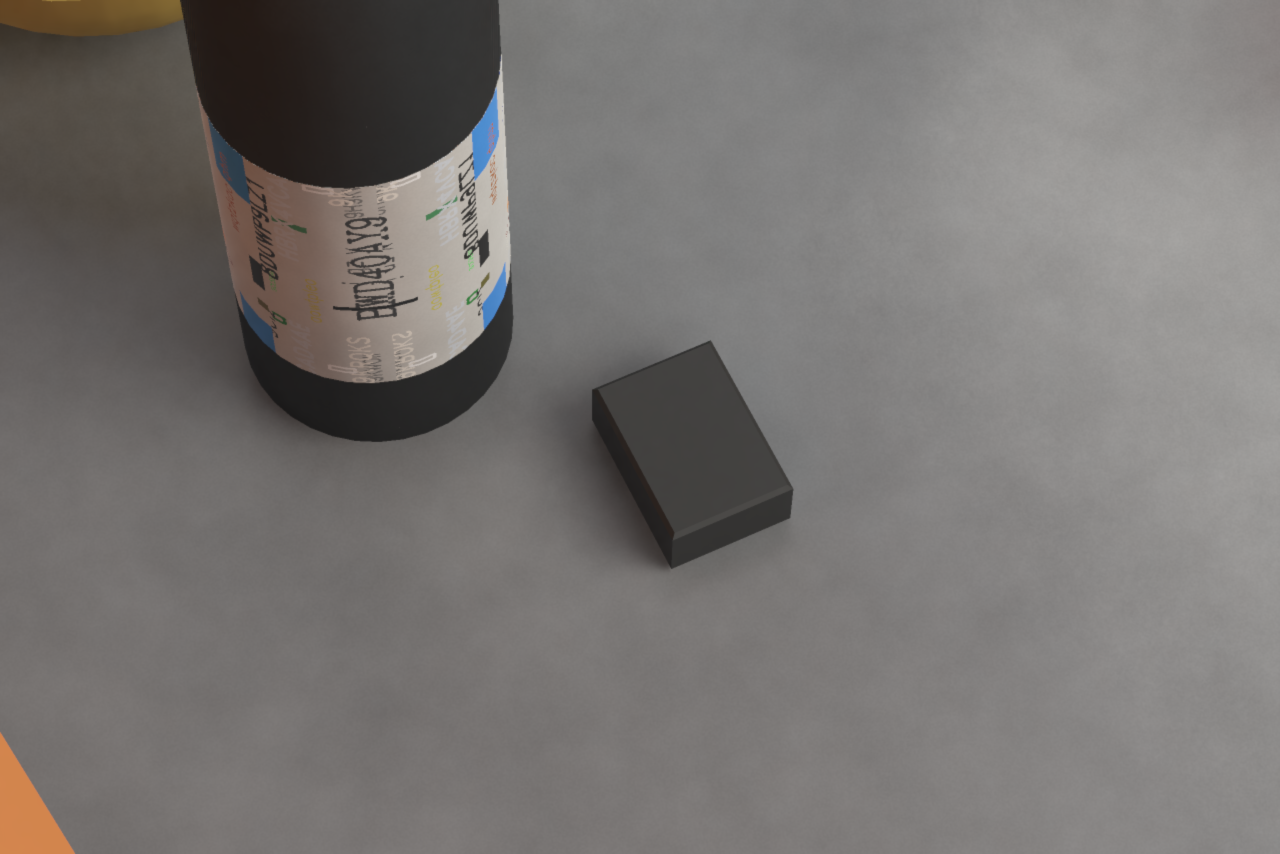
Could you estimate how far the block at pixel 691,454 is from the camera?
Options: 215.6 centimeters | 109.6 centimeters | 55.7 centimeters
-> 109.6 centimeters
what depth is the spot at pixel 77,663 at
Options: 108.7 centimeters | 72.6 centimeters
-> 108.7 centimeters
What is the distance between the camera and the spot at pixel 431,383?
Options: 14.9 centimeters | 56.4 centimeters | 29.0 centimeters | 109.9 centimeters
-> 109.9 centimeters
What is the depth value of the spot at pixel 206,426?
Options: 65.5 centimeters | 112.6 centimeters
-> 112.6 centimeters
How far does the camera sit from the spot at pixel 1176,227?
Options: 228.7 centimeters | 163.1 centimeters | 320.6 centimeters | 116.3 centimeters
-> 116.3 centimeters
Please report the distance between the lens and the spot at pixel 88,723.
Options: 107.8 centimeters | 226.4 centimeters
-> 107.8 centimeters
